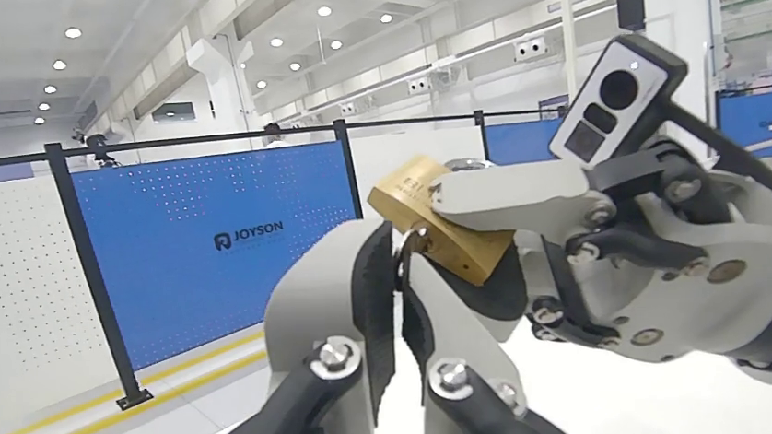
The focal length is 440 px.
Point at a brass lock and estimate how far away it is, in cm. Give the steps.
Position in the image: (405, 196)
Edges: (393, 172), (497, 265)
Apparent size = sqrt((497 - 393)**2 + (265 - 172)**2) = 140 px
Real size ~ 4.7 cm
Distance from the camera = focal length * real size / apparent size = 440 * 4.7 / 140 = 14.8 cm
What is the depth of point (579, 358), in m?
0.558
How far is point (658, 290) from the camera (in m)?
0.147
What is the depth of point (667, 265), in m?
0.134
